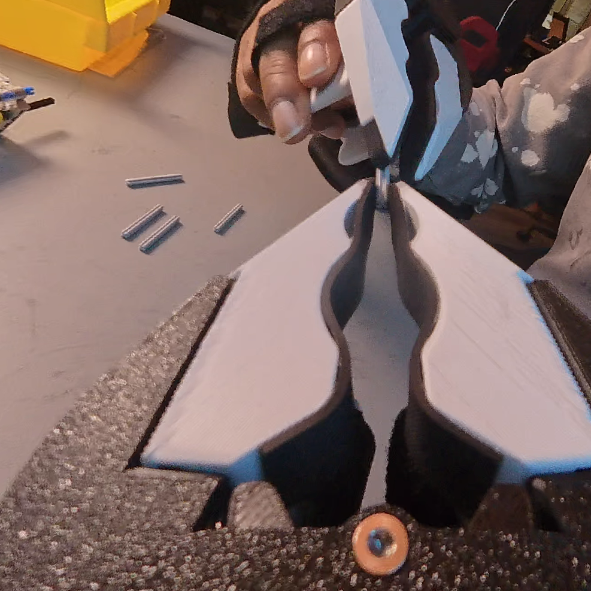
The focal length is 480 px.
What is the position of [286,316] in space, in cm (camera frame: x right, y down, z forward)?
(-0.1, 0.3, 9.0)

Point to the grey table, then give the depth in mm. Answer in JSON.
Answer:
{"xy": [2, 316], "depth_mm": 239}

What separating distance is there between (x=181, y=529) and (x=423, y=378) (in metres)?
0.038

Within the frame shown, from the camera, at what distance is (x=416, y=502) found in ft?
0.695

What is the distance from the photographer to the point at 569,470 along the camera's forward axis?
61 millimetres

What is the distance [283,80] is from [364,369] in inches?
6.37

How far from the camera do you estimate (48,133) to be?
353 millimetres

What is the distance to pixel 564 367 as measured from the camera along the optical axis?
73 mm

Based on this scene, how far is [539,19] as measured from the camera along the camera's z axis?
116.8 cm

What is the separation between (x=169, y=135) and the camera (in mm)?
408

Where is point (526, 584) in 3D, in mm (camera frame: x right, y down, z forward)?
(24, 29, 49)

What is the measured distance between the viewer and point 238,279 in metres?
0.100

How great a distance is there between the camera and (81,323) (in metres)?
0.247
